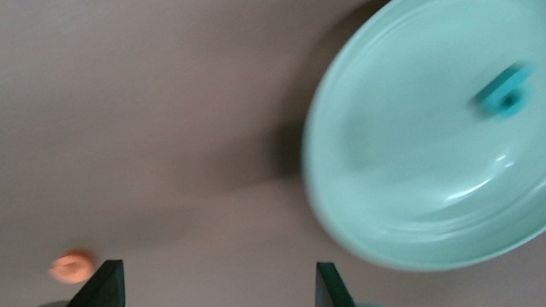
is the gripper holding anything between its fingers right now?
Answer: no, nothing
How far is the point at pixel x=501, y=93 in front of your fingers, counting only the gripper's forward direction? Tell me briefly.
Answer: That'd be 68 mm.
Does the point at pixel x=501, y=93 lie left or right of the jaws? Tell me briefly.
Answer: It's right for the point at pixel x=501, y=93.
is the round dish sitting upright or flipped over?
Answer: upright
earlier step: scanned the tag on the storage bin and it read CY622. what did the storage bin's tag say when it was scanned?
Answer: the storage bin's tag read CY622.
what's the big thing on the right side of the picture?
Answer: it's a pale mint green plate or shallow bowl.
